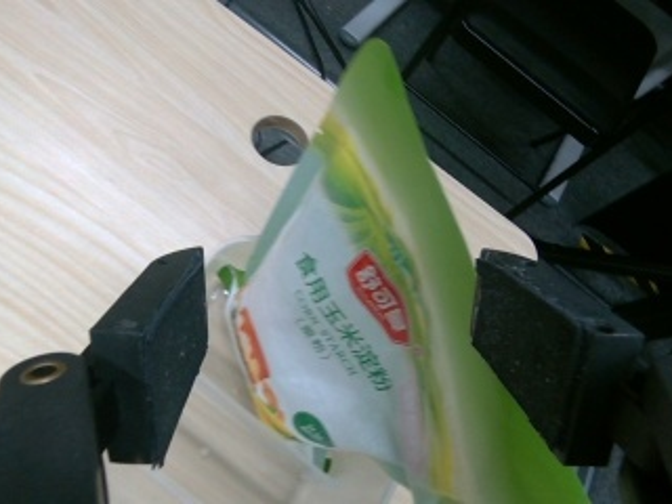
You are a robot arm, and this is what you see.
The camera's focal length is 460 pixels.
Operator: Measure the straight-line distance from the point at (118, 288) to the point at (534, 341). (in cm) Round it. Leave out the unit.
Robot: 27
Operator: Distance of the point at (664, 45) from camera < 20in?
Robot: No
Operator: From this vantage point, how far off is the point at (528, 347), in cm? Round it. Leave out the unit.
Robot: 8
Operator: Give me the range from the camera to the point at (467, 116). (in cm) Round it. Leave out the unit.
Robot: 149
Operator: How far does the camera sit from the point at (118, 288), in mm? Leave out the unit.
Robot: 291
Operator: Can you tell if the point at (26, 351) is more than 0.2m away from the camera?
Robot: Yes
